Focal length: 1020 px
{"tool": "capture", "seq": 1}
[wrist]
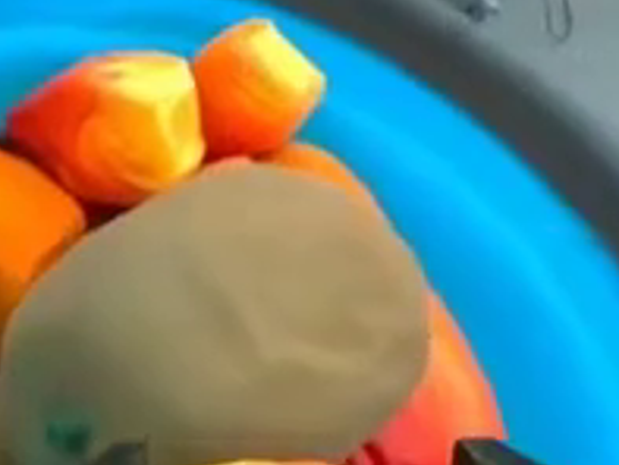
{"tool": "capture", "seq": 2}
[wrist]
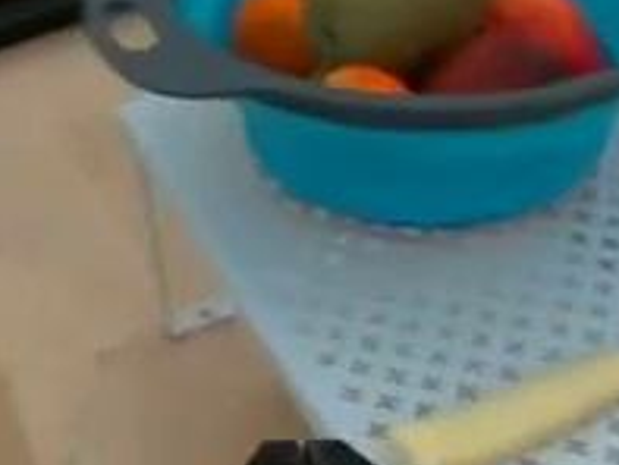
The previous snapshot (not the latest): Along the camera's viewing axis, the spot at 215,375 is 115 mm out.
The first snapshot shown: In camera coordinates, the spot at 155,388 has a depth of 115 mm.
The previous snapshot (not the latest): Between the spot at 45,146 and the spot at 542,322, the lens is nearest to the spot at 45,146.
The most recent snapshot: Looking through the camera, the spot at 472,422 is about 297 mm away.
